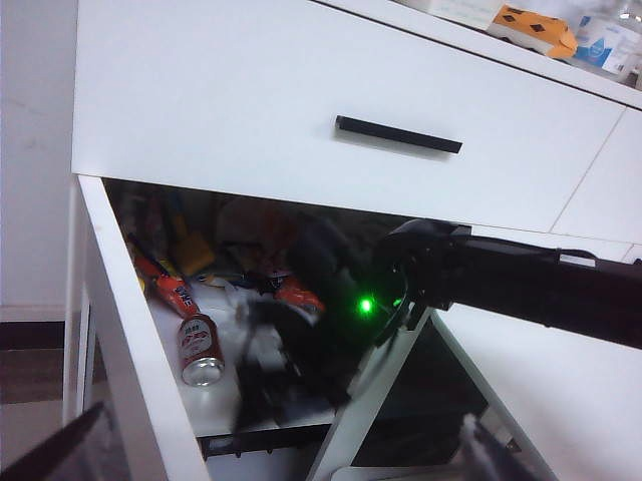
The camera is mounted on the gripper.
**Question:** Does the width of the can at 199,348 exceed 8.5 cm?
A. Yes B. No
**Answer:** B.

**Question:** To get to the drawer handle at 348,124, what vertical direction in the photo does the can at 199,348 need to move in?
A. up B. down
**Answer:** A.

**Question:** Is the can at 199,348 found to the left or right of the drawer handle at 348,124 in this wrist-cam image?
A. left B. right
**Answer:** A.

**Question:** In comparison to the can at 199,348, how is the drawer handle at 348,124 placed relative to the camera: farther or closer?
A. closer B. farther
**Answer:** A.

